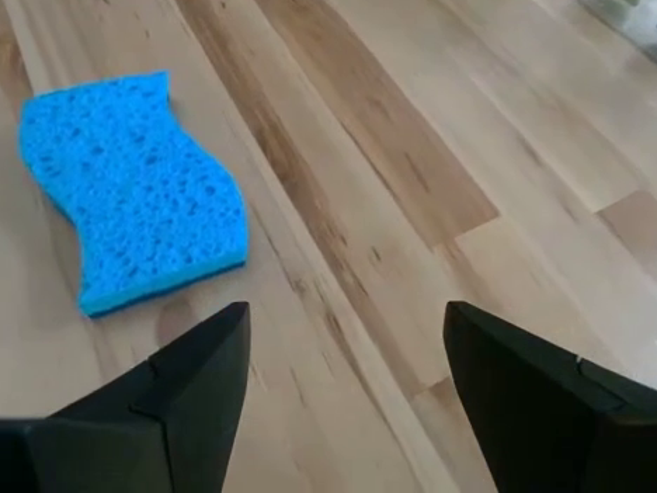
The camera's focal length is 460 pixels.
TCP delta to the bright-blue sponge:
Left by 7.8 centimetres; up by 0.9 centimetres; forward by 8.1 centimetres.
